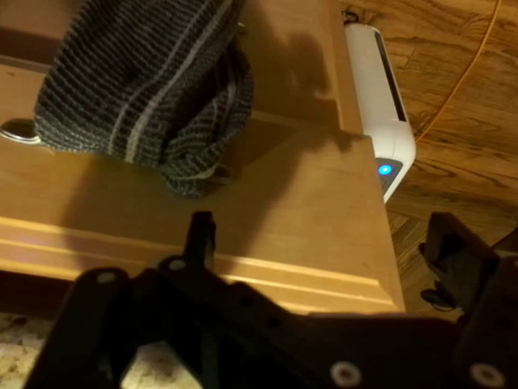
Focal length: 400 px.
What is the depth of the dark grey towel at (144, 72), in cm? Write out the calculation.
True span ≈ 10.1 cm
Edge pixels: (62, 44), (251, 110)
Apparent span = √((251 - 62)² + (110 - 44)²) = 200 px
Distance = focal length × true span / apparent span = 400 × 10.1 / 200 = 20.2 cm
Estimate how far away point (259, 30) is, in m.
0.433
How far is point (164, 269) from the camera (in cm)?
11.3
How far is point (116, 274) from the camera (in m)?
0.108
